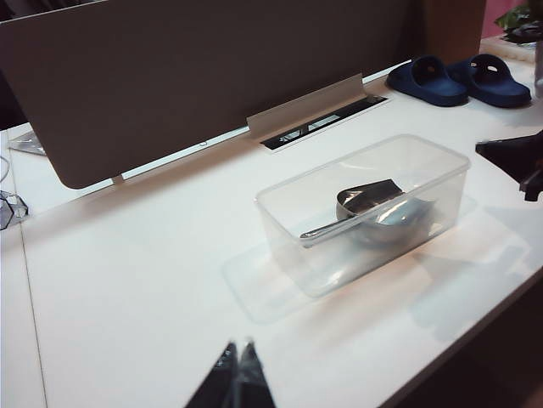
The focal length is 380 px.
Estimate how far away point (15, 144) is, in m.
1.109
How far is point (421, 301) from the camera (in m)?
0.486
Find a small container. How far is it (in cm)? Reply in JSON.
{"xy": [428, 172], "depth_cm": 59.6}
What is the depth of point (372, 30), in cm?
104.4
